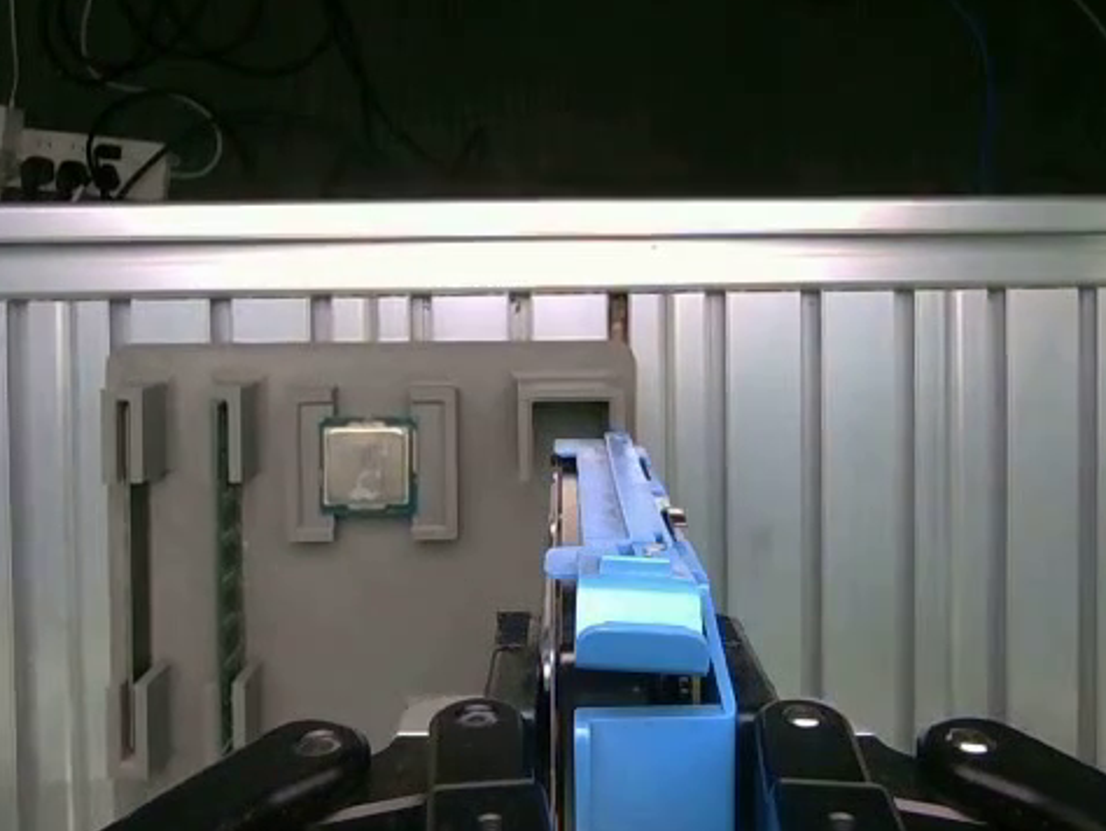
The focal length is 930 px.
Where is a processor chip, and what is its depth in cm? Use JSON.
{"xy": [367, 454], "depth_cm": 34.9}
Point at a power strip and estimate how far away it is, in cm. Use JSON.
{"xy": [40, 164], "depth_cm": 116.5}
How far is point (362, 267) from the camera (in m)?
0.370
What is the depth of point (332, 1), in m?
1.182
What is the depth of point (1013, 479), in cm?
38.6
